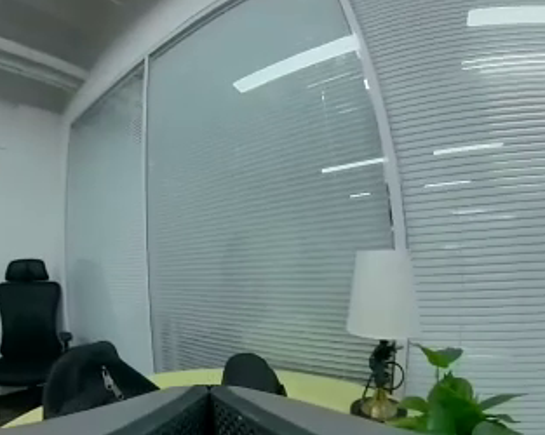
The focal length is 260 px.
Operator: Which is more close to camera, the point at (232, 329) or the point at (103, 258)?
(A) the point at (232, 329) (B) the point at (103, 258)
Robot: A
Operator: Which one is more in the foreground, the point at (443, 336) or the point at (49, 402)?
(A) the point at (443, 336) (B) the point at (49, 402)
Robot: B
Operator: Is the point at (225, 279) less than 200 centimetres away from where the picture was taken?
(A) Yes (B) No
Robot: A
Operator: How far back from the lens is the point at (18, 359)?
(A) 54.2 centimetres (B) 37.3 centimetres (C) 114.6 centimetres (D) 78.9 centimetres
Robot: C
